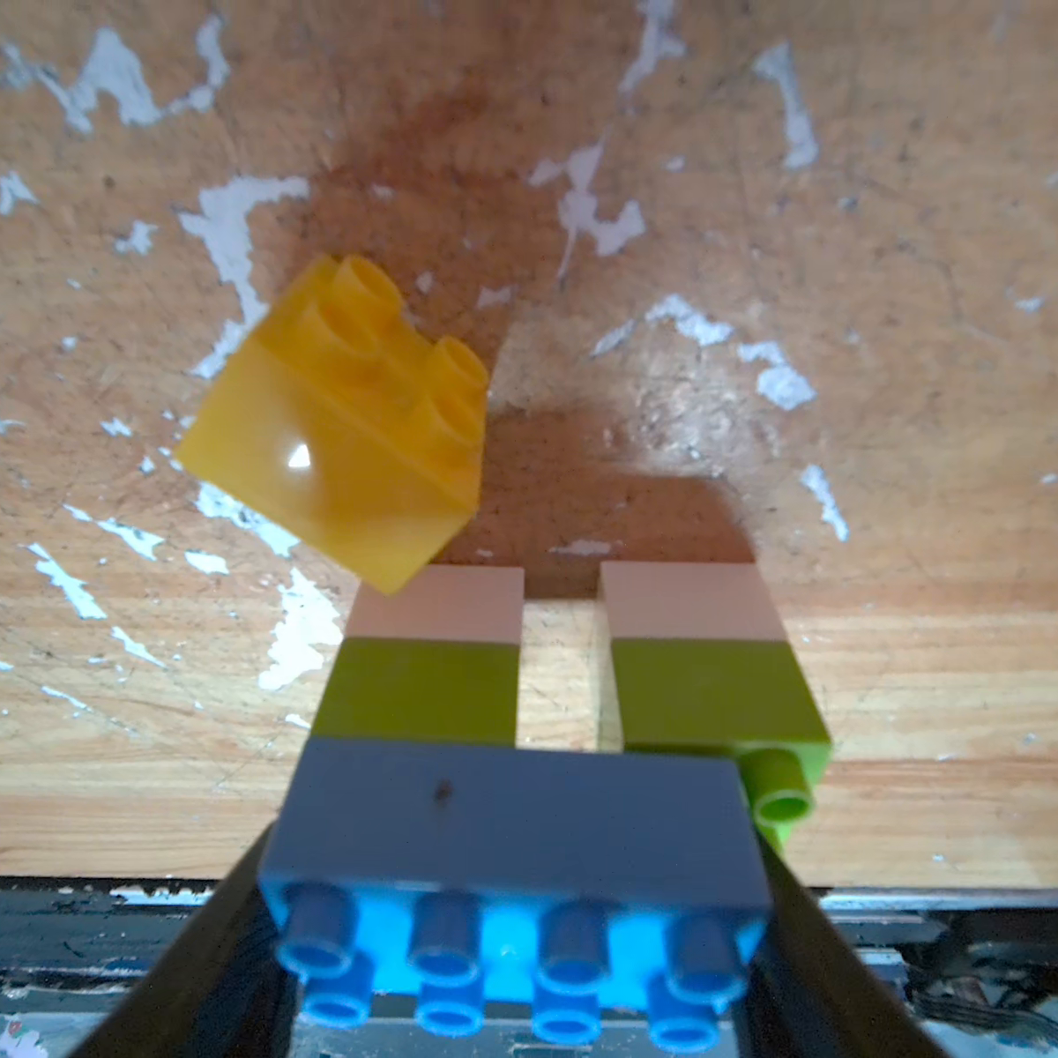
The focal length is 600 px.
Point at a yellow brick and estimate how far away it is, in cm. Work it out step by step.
Position in the image: (332, 380)
Edge pixels: (242, 344), (478, 490)
Size in the image = sqrt((478 - 242)^2 + (490 - 344)^2) = 278 px
Actual size: about 3.1 cm
Distance = focal length * actual size / size in the image = 600 * 3.1 / 278 = 6.7 cm
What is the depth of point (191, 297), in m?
0.09
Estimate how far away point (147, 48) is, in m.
0.07
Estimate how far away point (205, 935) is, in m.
0.07
